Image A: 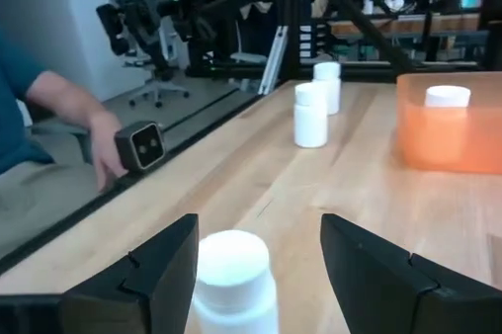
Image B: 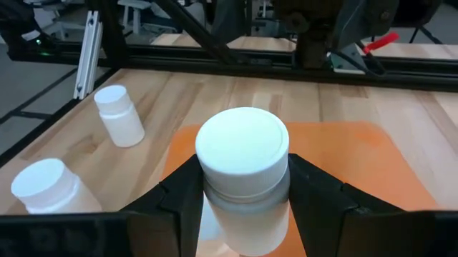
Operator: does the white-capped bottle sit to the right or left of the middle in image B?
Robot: left
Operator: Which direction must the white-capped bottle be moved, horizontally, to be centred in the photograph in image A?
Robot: left
